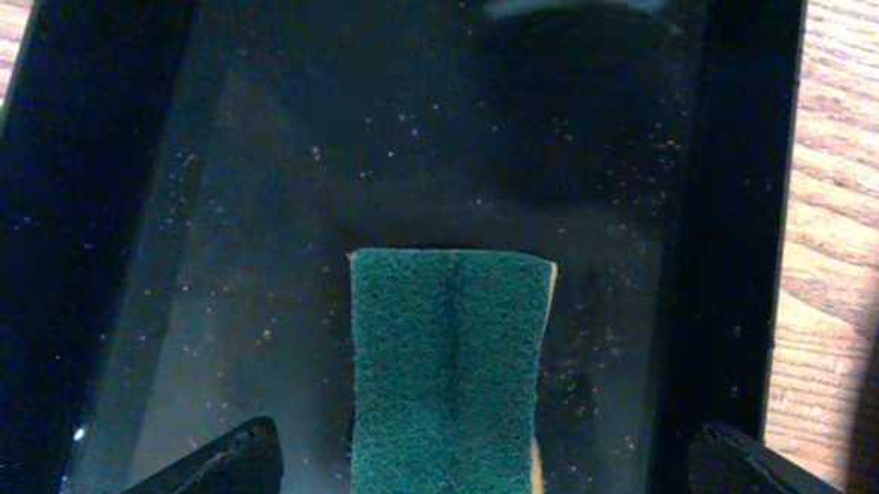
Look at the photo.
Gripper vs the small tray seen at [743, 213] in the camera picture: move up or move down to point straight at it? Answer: up
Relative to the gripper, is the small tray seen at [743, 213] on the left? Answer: no
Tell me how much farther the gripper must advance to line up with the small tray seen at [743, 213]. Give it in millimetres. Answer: 54
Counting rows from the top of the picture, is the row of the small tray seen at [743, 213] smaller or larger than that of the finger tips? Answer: smaller
